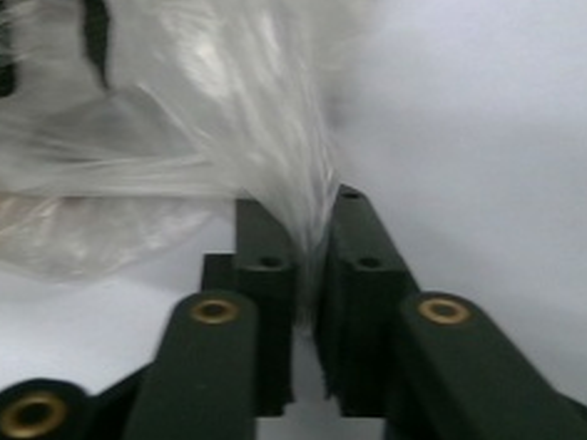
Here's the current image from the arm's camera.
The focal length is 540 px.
Operator: The point at (332, 200) is it farther from camera than the point at (468, 344)?
Robot: yes
Operator: Work out how far the point at (548, 314) is from the camera's viewpoint.
Robot: approx. 11.0 cm
Operator: Find the distance between the point at (583, 319) and the camera.
Robot: approx. 10.9 cm
